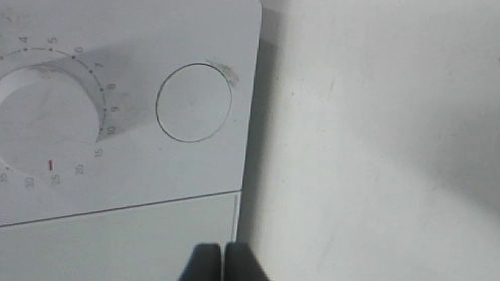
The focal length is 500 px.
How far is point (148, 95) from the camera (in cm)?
20.6
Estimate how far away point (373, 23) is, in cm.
18.2
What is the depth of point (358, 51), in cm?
19.0
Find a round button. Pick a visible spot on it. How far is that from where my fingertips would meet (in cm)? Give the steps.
Where the fingertips would meet: at (219, 279), depth ≈ 12.0 cm
Round button: at (193, 102), depth ≈ 21.7 cm
Forward = object depth - fingertip depth = 21.7 - 12.0 = 9.7 cm
Right of the fingertips ≈ -1.1 cm
Down from the fingertips ≈ -5.1 cm
Total distance = √(forward² + right² + down²) = √(9.7² + (-1.1)² + (-5.1)²) = 11.0 cm
